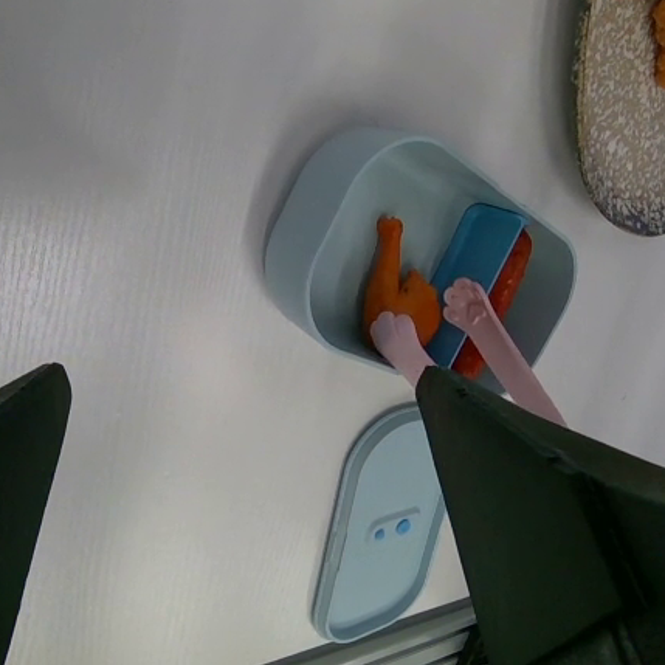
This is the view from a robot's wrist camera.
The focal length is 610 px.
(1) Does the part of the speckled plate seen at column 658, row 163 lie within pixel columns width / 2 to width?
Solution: yes
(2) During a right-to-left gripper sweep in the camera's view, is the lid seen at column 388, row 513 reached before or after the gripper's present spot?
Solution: before
